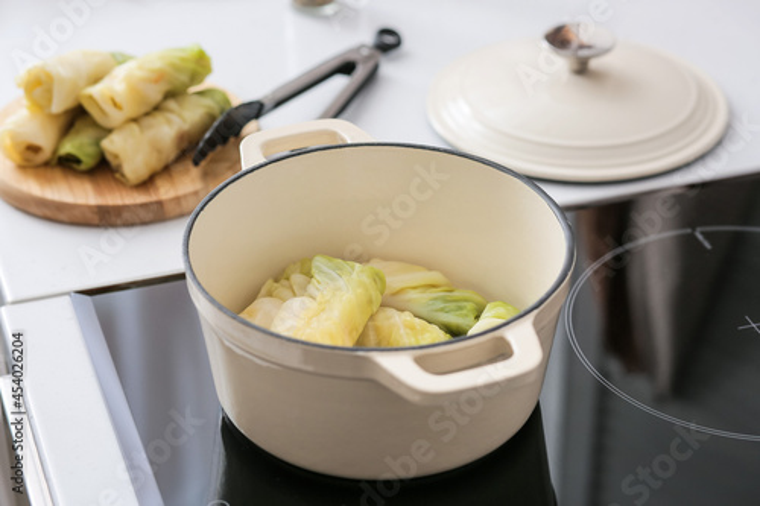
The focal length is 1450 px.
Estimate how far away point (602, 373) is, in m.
0.93
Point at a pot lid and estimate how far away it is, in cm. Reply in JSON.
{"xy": [576, 107], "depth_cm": 115.2}
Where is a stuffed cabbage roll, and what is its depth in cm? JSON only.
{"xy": [324, 303], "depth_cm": 86.3}
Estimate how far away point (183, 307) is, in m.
1.00
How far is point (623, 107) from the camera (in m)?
1.16
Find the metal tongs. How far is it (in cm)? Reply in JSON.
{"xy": [309, 79], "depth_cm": 121.5}
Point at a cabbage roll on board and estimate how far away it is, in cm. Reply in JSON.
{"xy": [145, 84], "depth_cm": 114.5}
